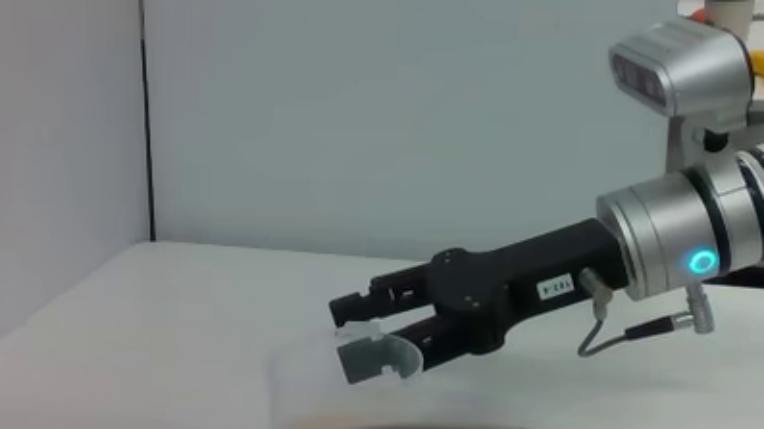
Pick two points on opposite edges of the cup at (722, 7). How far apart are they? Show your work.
Actual span ~ 8.5 cm
Edge pixels: (705, 4), (754, 15)
Span in the image = sqrt((754 - 705)**2 + (15 - 4)**2) = 50 px
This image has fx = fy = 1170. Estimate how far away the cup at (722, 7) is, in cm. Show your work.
Distance = focal length * actual span / span in the image = 1170 * 8.5 / 50 = 198.9 cm
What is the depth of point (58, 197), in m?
0.794
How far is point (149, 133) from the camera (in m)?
0.923
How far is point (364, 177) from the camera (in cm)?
88.3
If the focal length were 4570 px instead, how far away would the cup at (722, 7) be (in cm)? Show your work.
Distance = focal length * actual span / span in the image = 4570 * 8.5 / 50 = 776.9 cm
